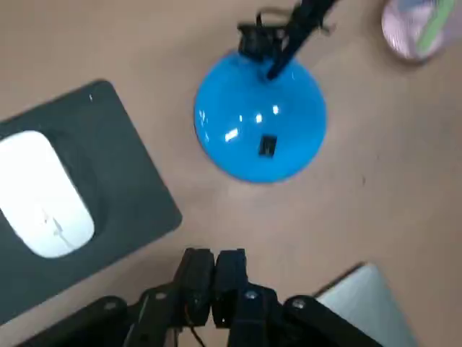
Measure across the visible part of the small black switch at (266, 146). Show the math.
Real span ~ 2.0 cm
Opposite edges: (265, 156), (269, 135)
Span in pixels = sqrt((269 - 265)**2 + (156 - 135)**2) = 21 px
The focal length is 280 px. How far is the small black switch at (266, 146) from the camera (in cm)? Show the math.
Distance = focal length * real span / span in pixels = 280 * 2.0 / 21 = 26.7 cm
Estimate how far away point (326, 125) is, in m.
0.304
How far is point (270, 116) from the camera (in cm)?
28.8
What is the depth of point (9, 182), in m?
0.227
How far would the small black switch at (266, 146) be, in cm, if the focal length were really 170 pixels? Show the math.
Distance = focal length * real span / span in pixels = 170 * 2.0 / 21 = 16.2 cm
